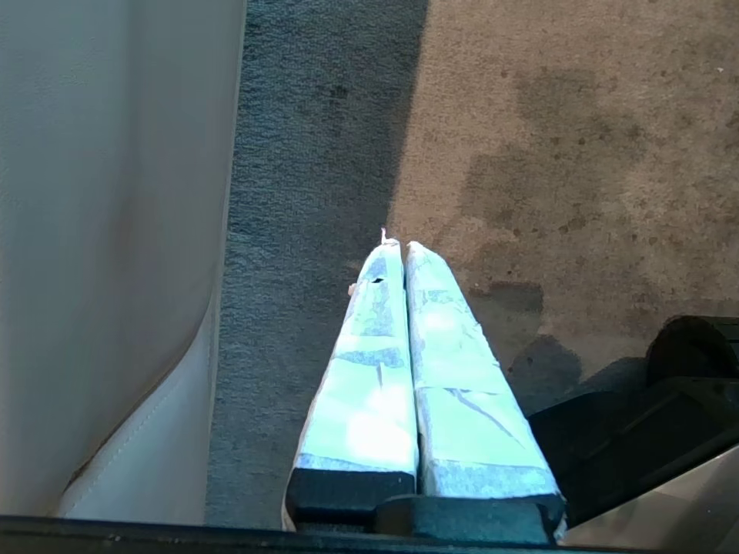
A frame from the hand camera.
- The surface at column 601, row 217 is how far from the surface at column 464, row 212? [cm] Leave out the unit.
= 13.8
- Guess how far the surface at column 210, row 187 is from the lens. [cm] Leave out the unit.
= 26.1
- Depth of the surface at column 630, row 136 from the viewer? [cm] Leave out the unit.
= 49.0
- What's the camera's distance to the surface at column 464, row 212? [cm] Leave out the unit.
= 51.3
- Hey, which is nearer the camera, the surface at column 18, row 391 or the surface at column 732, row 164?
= surface at column 18, row 391
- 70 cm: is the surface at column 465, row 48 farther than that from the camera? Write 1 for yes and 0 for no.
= 0
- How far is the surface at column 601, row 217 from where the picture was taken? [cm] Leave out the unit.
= 51.1
